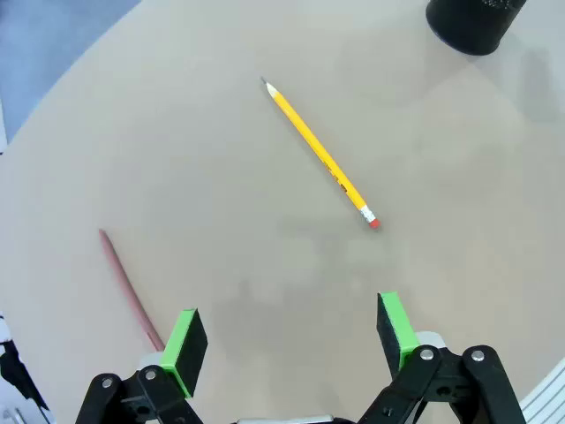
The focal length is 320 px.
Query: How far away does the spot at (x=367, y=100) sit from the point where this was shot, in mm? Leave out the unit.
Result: 254
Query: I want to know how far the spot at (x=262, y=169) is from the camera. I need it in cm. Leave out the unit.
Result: 26
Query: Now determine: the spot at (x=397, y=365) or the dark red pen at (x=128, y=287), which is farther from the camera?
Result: dark red pen at (x=128, y=287)
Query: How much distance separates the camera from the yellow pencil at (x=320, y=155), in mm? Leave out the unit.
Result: 252
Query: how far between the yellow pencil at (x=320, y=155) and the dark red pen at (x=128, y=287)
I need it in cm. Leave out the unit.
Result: 21
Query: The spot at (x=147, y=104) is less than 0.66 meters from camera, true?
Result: Yes
